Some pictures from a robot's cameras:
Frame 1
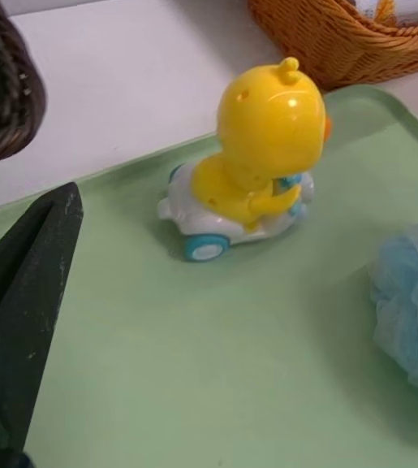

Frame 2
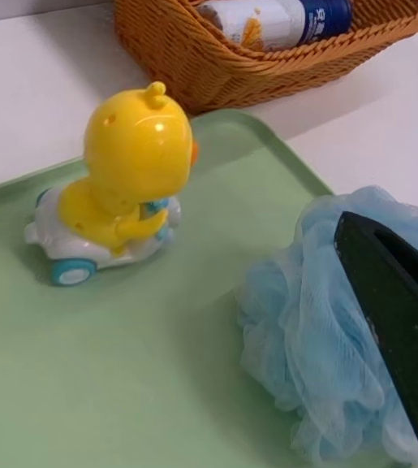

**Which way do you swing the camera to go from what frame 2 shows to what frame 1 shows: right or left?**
left

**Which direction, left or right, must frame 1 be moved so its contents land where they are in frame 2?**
left

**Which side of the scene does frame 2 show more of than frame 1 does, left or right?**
right

